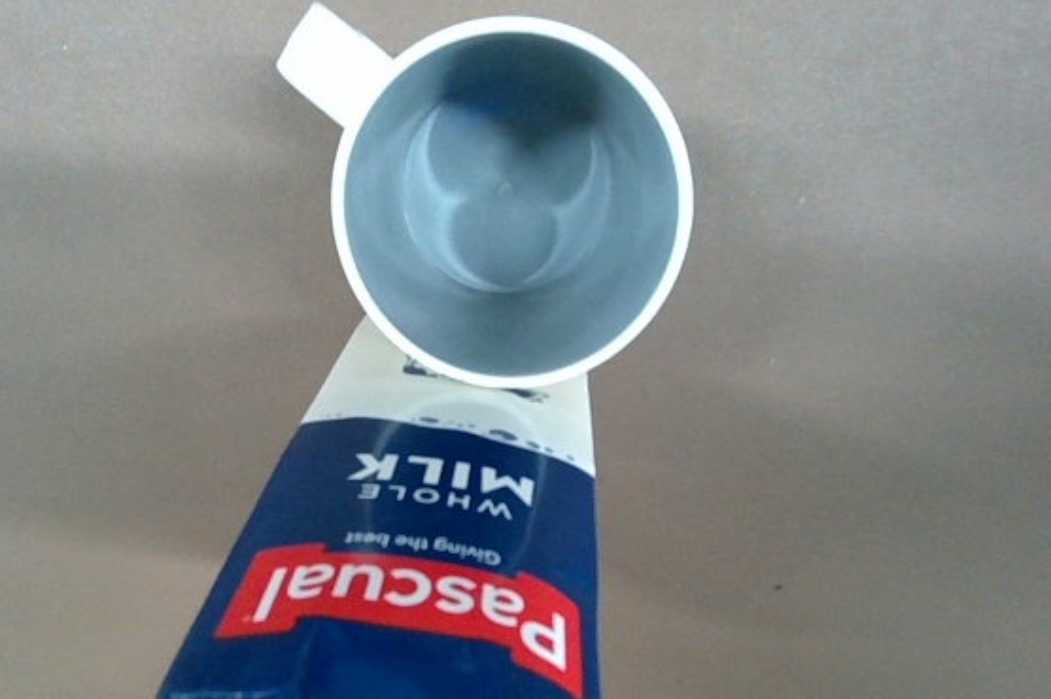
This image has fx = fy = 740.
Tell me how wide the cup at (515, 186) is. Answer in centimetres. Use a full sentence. The real-world width of the cup at (515, 186) is close to 7.9 cm.
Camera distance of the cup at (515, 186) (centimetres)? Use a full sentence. Along the camera's viewing axis, the cup at (515, 186) is 24.8 cm out.
